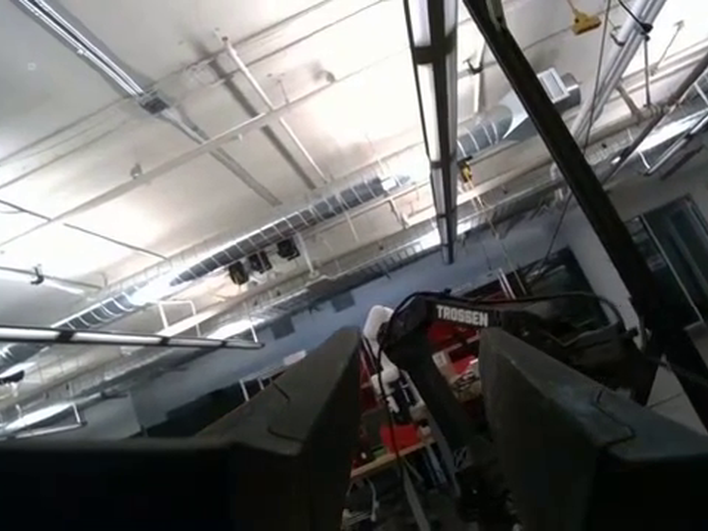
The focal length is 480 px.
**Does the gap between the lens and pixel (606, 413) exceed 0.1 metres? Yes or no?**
no

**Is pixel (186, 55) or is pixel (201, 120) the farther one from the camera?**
pixel (201, 120)

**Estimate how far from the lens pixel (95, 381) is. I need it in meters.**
5.3 metres

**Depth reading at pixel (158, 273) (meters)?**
4.2 metres

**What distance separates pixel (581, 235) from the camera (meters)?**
5.1 metres

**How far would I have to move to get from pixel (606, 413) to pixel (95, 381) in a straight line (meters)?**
6.1 metres

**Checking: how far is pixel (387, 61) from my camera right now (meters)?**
3.0 metres

